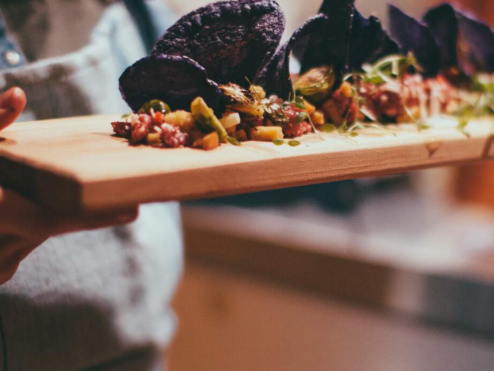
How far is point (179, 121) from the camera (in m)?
0.570
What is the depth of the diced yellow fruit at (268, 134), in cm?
59.8
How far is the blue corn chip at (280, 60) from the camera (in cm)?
63.5
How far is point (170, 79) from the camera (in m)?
0.583
